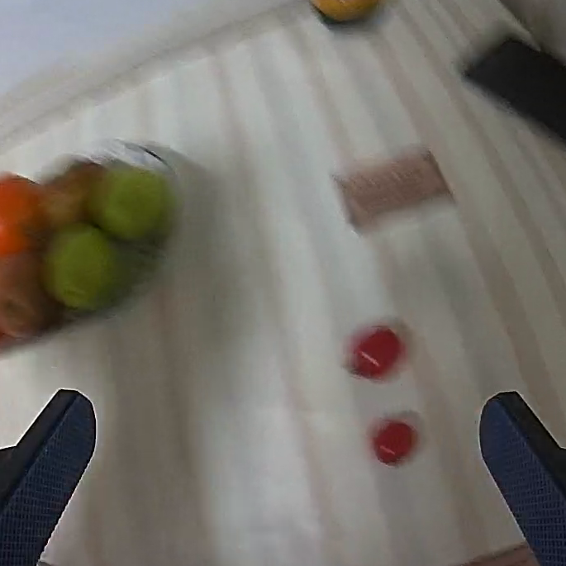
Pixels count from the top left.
If the phone seen at (516, 72) were pushed directly toward the centre of the photo, which way would it move in the image, right or left?
Left
If this photo were rotated a quarter turn anticlockwise, which part would the small brown card seen at (387, 187) end up in, bottom or top?
Top
Imagine looking back at the camera from the far side of the scene. Would the small brown card seen at (387, 187) be on your right or left compared to the phone seen at (516, 72)?
Right
